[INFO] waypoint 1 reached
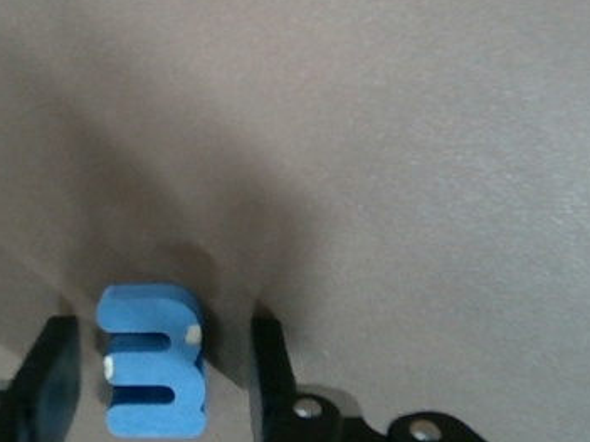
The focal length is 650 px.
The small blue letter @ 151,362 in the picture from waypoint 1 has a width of 2.3 centimeters.
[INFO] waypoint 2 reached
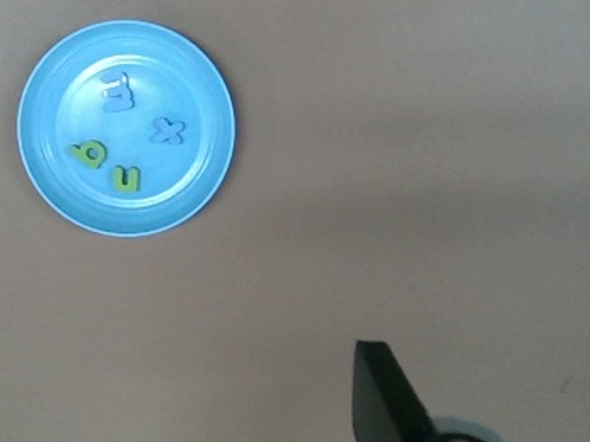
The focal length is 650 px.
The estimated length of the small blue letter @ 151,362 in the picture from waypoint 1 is 3.7 centimeters.
